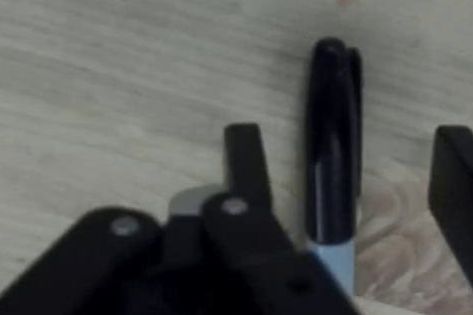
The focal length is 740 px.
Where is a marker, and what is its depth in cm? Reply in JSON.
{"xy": [330, 158], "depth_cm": 17.4}
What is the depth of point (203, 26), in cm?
17.4
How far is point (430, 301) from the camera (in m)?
0.198
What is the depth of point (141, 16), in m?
0.175
